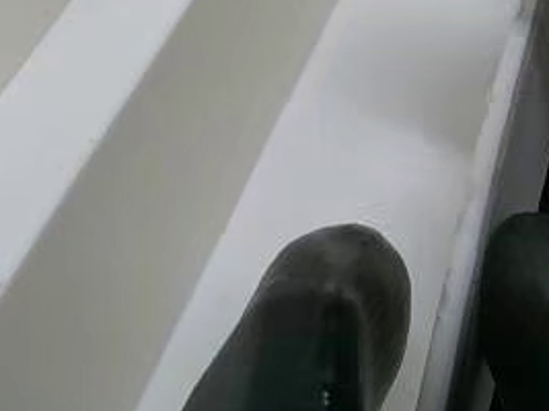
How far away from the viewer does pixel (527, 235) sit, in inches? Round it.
I'd estimate 3 inches.
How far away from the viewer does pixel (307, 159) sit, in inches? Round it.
I'd estimate 6 inches.
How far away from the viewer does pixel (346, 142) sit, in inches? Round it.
I'd estimate 6 inches.
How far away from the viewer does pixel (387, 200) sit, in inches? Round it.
I'd estimate 6 inches.
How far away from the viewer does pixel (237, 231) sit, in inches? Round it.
I'd estimate 6 inches.
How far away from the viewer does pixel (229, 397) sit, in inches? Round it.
I'd estimate 3 inches.
